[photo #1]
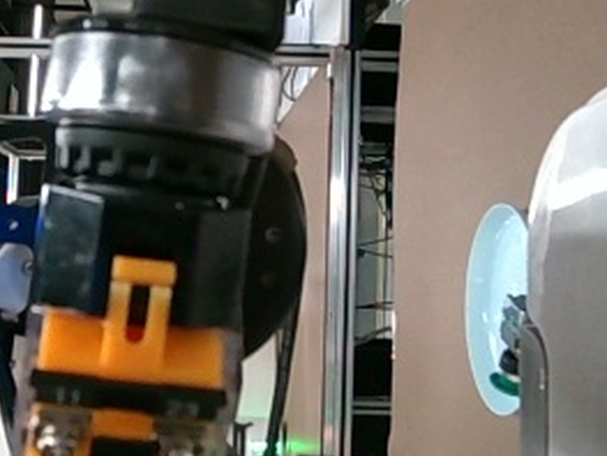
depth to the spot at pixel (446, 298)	1070 mm.
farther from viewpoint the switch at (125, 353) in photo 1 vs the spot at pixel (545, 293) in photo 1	The spot at pixel (545, 293) in photo 1.
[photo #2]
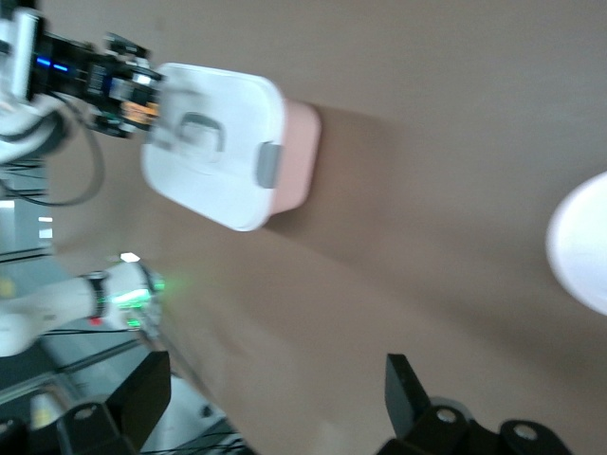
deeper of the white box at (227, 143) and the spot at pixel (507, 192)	The white box at (227, 143).
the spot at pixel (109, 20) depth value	1018 mm.
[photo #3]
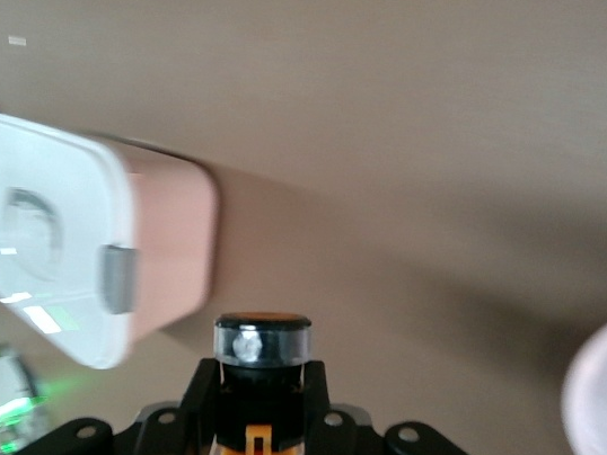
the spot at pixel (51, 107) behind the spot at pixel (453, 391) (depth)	326 mm.
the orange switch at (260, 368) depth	139 mm.
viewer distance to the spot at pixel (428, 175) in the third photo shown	380 mm.
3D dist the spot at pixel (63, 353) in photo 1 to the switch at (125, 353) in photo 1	10 mm.
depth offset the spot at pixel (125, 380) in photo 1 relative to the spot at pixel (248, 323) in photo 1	-58 mm.
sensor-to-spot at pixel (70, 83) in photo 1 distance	138 mm.
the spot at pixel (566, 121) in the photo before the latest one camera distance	448 mm.
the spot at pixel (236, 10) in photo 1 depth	141 mm.
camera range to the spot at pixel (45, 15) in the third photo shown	695 mm.
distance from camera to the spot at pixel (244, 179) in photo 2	575 mm.
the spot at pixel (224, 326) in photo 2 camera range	899 mm.
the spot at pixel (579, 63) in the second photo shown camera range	434 mm.
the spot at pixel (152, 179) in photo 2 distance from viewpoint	719 mm.
